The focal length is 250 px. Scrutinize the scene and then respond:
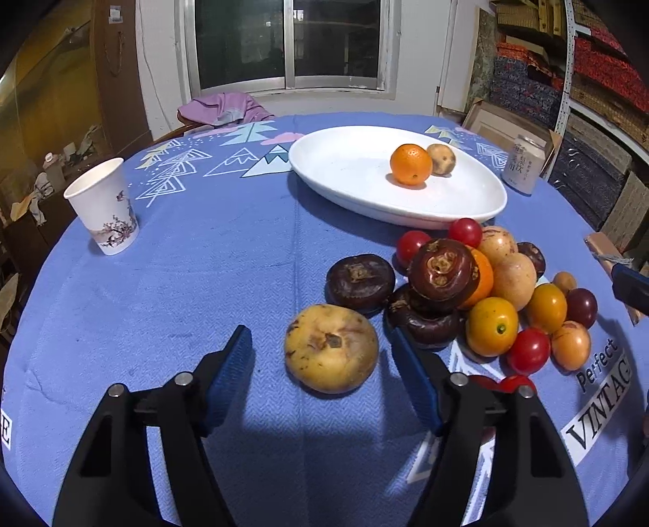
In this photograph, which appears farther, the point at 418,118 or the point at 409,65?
the point at 409,65

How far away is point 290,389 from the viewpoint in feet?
0.395

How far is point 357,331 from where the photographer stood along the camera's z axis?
110 mm

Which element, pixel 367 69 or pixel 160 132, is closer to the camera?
pixel 160 132

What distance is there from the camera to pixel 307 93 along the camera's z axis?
109.2cm

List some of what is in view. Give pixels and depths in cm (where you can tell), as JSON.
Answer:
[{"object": "bench", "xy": [203, 284], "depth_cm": 16.9}, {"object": "small tan fruit", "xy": [441, 159], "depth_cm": 27.6}, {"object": "drink can", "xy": [522, 164], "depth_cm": 26.9}, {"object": "yellow-brown fruit", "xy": [332, 348], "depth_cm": 10.2}, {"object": "dark brown fruit", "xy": [424, 324], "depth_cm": 12.6}, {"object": "paper cup", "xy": [104, 206]}]

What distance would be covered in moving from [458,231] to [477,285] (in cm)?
5.5

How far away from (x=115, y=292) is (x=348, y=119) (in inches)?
19.97

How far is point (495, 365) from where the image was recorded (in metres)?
0.124

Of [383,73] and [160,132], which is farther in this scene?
[383,73]

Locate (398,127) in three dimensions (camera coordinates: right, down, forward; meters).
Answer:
(0.165, -0.296, 0.452)

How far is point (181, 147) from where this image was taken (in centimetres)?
39.5

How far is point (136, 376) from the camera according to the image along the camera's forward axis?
114 mm

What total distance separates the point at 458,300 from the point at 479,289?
0.029m

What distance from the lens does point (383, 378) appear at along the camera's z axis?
125 millimetres

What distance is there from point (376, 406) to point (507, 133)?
4.840 ft

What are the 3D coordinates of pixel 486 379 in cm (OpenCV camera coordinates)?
(7.9, 5.4, 9.1)

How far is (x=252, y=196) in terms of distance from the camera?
0.831ft
